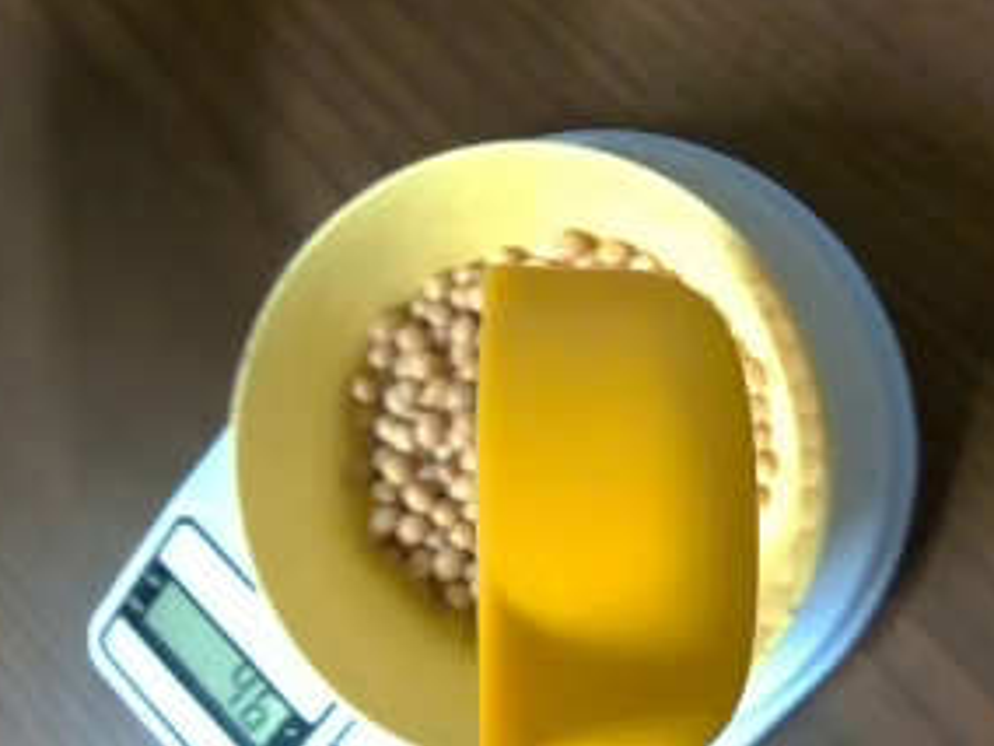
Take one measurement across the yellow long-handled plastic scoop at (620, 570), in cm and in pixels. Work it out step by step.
Actual span ≈ 2.4 cm
Opposite edges: (481, 570), (754, 570)
Span in pixels = 754 − 481 = 273 px
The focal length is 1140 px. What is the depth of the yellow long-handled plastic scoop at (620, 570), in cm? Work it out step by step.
Distance = focal length × actual span ÷ span in pixels = 1140 × 2.4 ÷ 273 = 10.0 cm
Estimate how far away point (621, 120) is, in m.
0.285
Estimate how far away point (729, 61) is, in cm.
27.5
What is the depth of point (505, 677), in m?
0.091
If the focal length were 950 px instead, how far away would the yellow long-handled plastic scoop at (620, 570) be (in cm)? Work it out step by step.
Distance = focal length × actual span ÷ span in pixels = 950 × 2.4 ÷ 273 = 8.4 cm
